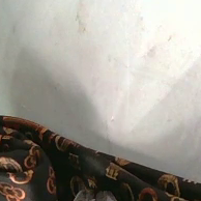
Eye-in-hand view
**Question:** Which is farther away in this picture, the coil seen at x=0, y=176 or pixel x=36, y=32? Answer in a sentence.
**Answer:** Between the coil seen at x=0, y=176 and pixel x=36, y=32, the more distant from the lens is pixel x=36, y=32.

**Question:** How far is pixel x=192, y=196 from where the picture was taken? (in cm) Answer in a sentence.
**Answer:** Seen from the camera, pixel x=192, y=196 lies at a depth of 12.1 cm.

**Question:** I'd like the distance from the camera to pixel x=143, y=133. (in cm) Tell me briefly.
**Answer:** The depth of pixel x=143, y=133 is 13.8 cm.

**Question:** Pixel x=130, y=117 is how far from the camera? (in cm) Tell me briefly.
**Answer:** Pixel x=130, y=117 is at a depth of 14.1 cm.

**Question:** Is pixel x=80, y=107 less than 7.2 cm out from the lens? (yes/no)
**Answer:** no

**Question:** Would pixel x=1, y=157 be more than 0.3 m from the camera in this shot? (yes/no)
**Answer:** no

